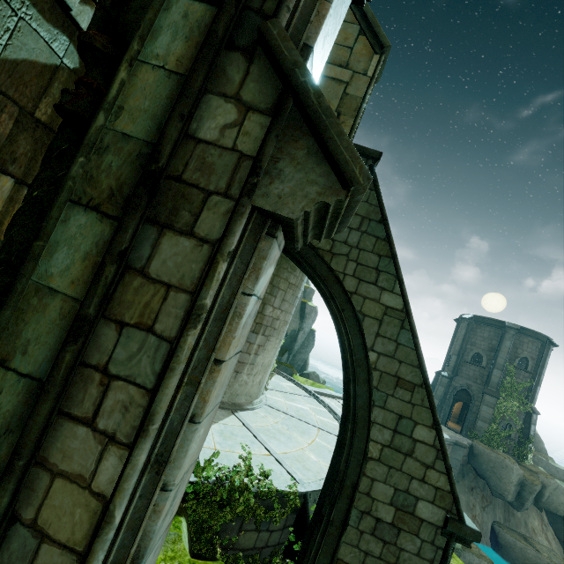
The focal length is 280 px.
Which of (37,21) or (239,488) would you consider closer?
(37,21)

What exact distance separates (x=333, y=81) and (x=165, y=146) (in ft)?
19.2

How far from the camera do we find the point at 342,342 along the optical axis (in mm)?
5516

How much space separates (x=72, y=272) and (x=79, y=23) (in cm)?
468

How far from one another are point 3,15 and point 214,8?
360cm

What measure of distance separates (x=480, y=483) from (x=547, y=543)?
4616 millimetres

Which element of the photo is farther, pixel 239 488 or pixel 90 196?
pixel 239 488

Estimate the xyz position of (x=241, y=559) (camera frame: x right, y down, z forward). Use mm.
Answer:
(-874, 5908, 6012)

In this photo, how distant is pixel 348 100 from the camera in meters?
5.92

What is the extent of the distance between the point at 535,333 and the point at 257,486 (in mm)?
26215

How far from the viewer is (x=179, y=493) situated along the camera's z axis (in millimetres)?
1900

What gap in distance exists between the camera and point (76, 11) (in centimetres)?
392

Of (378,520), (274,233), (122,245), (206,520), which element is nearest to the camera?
(122,245)

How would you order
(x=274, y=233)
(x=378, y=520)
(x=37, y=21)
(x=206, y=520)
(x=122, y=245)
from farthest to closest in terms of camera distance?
(x=206, y=520)
(x=378, y=520)
(x=37, y=21)
(x=274, y=233)
(x=122, y=245)

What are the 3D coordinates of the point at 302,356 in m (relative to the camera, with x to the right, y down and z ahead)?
(1.75, 6.28, 23.77)

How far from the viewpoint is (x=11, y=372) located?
1.54 m

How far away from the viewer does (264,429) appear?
381 inches

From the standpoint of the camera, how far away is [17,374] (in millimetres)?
1535

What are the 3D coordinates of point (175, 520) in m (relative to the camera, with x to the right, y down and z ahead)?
(-1.79, 4.02, 4.75)

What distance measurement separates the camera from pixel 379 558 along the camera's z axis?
4875 millimetres

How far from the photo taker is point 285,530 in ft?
21.9

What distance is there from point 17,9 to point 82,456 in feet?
16.8

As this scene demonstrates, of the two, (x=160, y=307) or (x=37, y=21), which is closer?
(x=160, y=307)
